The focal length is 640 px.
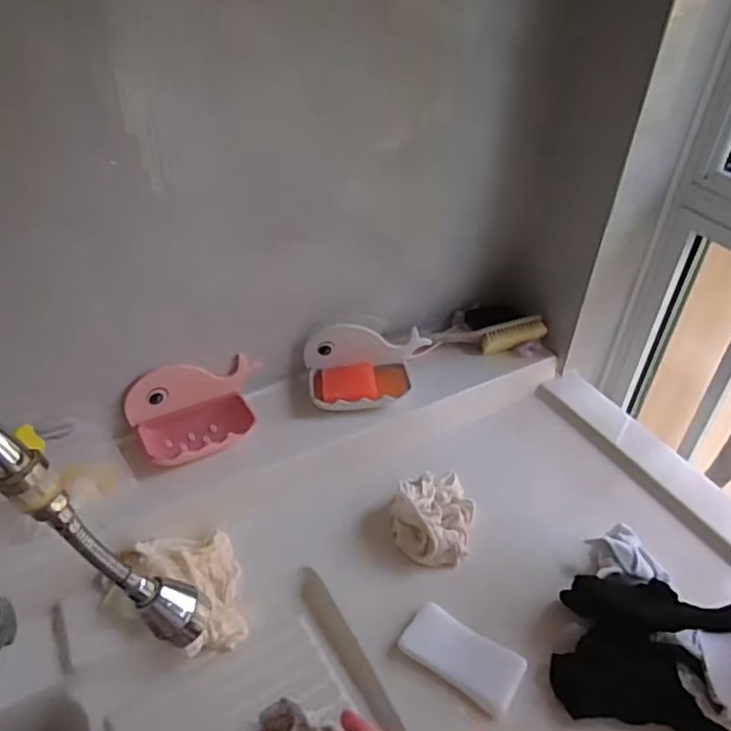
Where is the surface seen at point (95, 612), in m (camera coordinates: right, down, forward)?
(-0.268, 0.246, 0.633)

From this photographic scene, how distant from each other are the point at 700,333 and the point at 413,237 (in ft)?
1.946

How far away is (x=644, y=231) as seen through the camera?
2.674ft

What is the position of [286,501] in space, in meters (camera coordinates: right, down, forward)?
(-0.089, 0.153, 0.721)

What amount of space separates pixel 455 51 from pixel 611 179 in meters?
0.228

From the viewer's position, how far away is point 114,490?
66.9cm

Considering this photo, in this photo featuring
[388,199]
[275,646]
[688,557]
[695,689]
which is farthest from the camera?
[388,199]

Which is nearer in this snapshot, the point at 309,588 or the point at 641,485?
the point at 309,588

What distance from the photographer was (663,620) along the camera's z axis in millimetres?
601

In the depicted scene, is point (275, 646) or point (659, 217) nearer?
point (275, 646)

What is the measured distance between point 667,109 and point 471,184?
235 millimetres

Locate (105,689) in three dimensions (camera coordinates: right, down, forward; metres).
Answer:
(-0.241, 0.300, 0.590)

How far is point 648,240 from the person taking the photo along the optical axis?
2.684 feet

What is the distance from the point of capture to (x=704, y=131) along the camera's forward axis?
0.717m

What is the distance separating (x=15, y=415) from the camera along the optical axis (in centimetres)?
69.1

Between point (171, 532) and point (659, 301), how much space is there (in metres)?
0.672

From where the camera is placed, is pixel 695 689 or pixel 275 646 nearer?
pixel 695 689

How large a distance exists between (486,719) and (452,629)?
7.8 cm

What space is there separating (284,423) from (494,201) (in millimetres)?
388

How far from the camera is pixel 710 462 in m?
1.194

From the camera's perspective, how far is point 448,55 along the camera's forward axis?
721mm

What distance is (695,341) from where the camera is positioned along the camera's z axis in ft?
3.621

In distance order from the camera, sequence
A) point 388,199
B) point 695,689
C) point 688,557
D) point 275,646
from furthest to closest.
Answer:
point 388,199
point 688,557
point 275,646
point 695,689
